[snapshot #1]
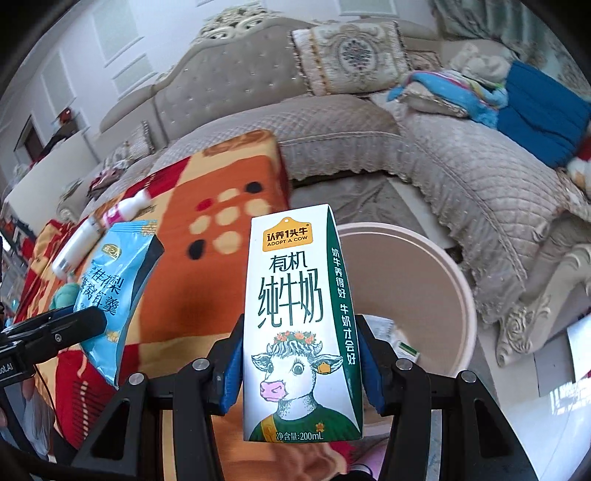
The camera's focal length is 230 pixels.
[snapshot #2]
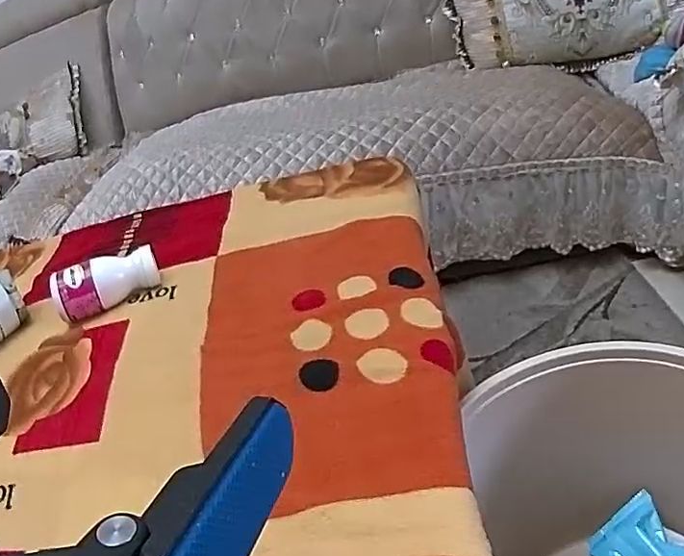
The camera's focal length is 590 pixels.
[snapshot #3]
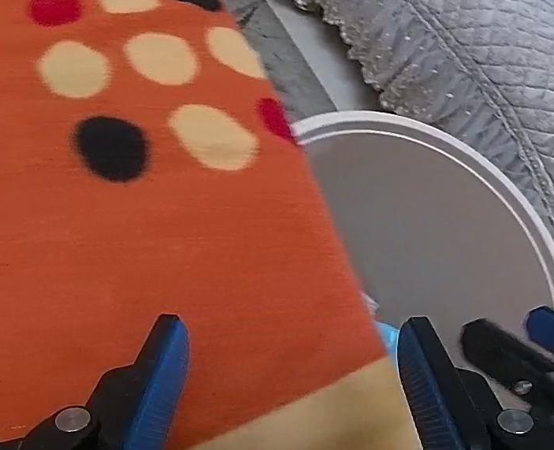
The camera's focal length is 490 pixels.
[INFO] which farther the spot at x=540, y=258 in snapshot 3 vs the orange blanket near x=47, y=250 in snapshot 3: spot at x=540, y=258 in snapshot 3
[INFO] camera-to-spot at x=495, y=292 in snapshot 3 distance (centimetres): 36.9
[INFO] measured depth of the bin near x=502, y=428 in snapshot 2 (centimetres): 44.1
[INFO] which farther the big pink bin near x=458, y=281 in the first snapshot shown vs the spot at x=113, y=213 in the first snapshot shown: spot at x=113, y=213 in the first snapshot shown
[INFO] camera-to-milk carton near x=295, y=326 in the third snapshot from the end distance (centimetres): 8.9
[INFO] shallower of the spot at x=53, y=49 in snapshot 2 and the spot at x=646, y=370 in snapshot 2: spot at x=646, y=370 in snapshot 2
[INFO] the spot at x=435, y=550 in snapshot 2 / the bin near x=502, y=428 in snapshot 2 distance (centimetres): 20.9
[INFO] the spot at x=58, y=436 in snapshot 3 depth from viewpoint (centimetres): 7.4
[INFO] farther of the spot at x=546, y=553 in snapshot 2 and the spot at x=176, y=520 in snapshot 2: spot at x=546, y=553 in snapshot 2
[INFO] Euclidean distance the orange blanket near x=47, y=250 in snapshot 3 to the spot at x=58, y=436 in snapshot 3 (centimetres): 8.8
